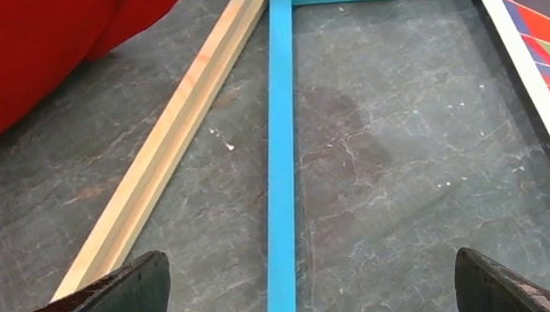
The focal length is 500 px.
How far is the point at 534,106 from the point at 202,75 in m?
0.27

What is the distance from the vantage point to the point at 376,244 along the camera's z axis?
371 mm

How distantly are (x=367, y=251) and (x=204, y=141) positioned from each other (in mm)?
171

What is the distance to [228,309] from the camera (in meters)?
0.36

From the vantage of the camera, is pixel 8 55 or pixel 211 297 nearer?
pixel 8 55

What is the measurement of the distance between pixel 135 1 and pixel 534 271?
360 mm

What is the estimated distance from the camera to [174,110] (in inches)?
16.34

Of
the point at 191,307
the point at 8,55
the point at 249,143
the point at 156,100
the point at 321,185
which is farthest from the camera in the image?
the point at 156,100

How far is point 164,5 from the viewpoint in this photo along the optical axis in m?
0.42

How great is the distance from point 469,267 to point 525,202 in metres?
0.28

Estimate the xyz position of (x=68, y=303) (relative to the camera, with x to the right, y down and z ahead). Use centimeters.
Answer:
(-4.2, 3.0, 10.3)

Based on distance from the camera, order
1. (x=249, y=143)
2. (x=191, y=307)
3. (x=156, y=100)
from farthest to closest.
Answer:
(x=156, y=100), (x=249, y=143), (x=191, y=307)

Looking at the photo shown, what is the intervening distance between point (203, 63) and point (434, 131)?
0.665 ft

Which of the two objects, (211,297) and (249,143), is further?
(249,143)

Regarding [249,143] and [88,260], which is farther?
[249,143]

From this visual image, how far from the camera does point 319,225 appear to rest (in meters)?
0.39

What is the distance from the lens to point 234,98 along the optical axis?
45.8cm

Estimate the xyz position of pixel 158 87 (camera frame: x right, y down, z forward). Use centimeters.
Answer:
(-10.7, -6.2, 47.7)

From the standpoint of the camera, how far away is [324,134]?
42.5 cm

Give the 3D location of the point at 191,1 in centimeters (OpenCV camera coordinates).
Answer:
(-8.2, -15.4, 52.3)

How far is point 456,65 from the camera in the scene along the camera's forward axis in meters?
0.44

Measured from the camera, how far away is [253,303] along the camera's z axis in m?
0.36

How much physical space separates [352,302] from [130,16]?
28.3 centimetres
